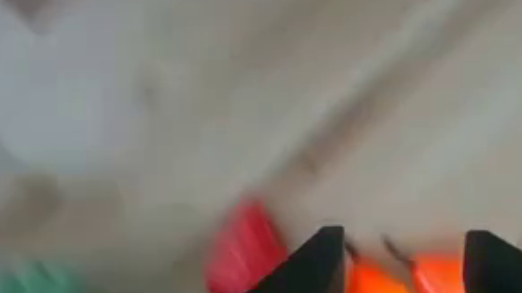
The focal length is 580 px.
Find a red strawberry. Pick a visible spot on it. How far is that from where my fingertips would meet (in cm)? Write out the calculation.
Where the fingertips would meet: at (402, 259), depth ≈ 11.0 cm
Red strawberry: at (250, 250), depth ≈ 21.4 cm
Forward = object depth − fingertip depth = 21.4 − 11.0 = 10.4 cm
Right of the fingertips ≈ -4.6 cm
Down from the fingertips ≈ 1.5 cm
Distance = √(forward² + right² + down²) = √(10.4² + (-4.6)² + 1.5²) = 11.5 cm
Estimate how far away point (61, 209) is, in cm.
21.6
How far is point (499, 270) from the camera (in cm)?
8.4
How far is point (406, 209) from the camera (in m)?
0.234
